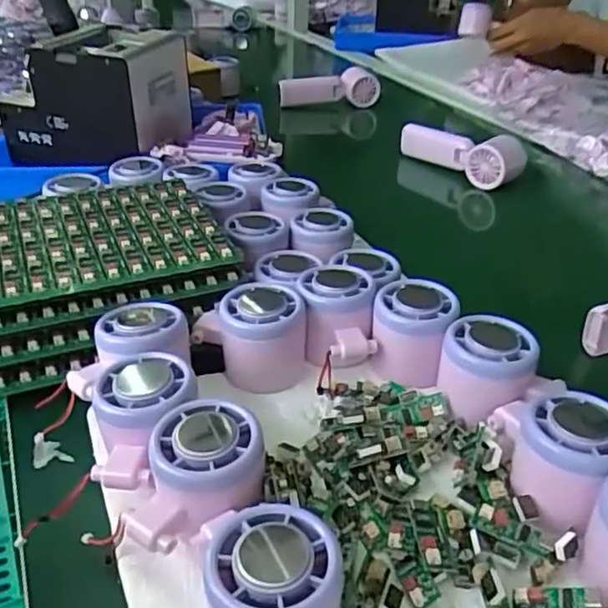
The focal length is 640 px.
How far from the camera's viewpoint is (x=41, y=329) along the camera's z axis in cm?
42.6

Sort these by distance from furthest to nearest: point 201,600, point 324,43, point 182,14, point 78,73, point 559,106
point 182,14, point 324,43, point 559,106, point 78,73, point 201,600

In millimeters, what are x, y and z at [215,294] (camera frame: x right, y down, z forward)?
(-63, -7, 460)

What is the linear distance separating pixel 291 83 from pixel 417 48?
1.390 feet

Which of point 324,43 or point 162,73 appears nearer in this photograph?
point 162,73

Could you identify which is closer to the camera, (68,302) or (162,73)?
(68,302)

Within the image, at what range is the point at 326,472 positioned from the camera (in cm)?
35.9

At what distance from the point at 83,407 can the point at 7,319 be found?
0.077 m

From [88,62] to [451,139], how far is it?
16.65 inches

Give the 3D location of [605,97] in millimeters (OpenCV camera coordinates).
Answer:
(499, -341, 1062)

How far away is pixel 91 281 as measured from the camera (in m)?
0.427

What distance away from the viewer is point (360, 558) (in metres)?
0.315

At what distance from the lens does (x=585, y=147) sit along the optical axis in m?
0.824

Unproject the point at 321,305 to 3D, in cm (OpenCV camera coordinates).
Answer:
(1.2, 0.1, 42.6)

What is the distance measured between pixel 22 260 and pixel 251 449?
23.4cm

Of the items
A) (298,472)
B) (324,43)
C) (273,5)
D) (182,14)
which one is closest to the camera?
(298,472)

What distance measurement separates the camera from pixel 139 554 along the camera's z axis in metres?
0.326

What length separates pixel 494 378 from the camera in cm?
37.7

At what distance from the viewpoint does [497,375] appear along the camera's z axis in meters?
0.375

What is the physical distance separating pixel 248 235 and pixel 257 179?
11.5cm

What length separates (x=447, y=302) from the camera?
417mm

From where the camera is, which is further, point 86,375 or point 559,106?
point 559,106

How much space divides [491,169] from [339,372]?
1.322ft
